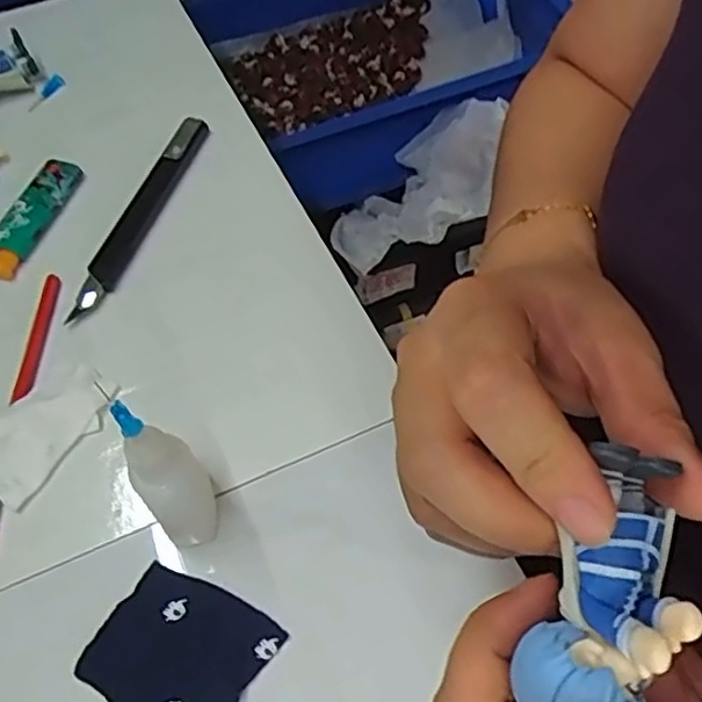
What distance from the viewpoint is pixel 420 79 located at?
3.553ft

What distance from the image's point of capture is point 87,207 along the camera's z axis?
0.403 m

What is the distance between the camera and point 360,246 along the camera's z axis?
2.955ft

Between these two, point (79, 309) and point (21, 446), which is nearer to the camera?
point (21, 446)

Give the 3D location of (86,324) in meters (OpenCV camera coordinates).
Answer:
(-0.130, -0.013, 0.354)

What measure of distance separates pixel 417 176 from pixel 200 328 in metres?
0.628

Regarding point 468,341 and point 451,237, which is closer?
point 468,341

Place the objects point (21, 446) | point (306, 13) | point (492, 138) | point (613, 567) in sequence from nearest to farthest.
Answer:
point (613, 567) → point (21, 446) → point (492, 138) → point (306, 13)

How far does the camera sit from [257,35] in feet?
3.793

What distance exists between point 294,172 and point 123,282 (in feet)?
1.719

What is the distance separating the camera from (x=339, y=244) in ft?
2.949

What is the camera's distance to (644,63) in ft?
1.005

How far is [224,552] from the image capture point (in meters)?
0.288

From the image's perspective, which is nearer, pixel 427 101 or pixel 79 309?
pixel 79 309

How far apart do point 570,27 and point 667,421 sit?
0.863ft

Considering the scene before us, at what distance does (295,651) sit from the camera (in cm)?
26.6

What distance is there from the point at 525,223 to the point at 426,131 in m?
0.678

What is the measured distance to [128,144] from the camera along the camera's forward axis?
76.8cm

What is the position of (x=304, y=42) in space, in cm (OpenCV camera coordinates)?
(-7.3, -47.7, 116.4)

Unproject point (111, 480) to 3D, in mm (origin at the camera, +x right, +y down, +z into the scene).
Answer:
(-104, 56, 310)

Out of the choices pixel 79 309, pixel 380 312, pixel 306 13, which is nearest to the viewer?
pixel 79 309

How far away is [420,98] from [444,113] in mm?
34

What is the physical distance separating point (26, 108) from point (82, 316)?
0.599 ft
